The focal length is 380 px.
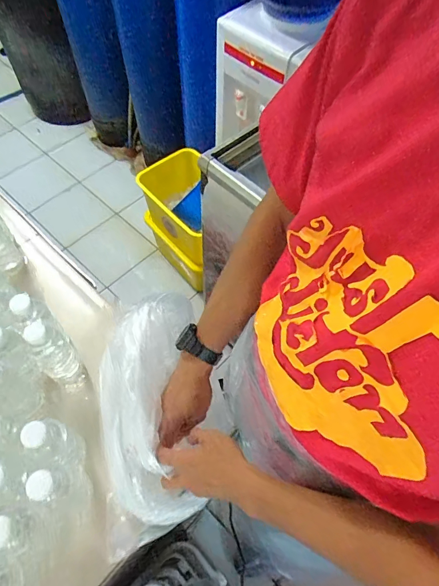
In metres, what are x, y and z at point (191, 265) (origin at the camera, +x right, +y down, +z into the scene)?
(-0.115, -0.113, 1.548)

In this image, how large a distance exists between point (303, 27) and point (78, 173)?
143.3 centimetres

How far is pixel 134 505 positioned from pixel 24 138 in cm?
227.7

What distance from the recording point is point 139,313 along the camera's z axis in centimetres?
58.5

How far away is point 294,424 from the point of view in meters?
0.37

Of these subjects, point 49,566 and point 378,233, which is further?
point 49,566

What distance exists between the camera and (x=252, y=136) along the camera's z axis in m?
0.95

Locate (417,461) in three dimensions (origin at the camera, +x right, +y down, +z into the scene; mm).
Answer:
(136, 115, 261)

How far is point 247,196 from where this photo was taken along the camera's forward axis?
0.88 metres

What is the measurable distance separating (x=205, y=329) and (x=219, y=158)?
51.8 cm

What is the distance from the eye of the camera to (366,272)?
0.911ft

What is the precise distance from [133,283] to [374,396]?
5.076ft

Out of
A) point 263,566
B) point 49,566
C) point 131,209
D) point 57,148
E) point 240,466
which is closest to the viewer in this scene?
point 240,466

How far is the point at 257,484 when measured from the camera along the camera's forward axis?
435 mm

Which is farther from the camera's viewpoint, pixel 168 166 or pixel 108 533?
pixel 168 166

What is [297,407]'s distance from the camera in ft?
1.18

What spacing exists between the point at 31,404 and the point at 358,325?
1.922ft

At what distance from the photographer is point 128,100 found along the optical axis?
1.97 meters

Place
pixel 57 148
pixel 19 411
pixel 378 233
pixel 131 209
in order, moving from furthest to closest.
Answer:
pixel 57 148, pixel 131 209, pixel 19 411, pixel 378 233

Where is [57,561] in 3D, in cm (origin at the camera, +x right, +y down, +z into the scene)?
(-23.0, 38.1, 54.2)

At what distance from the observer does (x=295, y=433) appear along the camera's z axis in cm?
37.1

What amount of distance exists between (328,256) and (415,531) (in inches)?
10.28

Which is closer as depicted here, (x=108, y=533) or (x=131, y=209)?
(x=108, y=533)
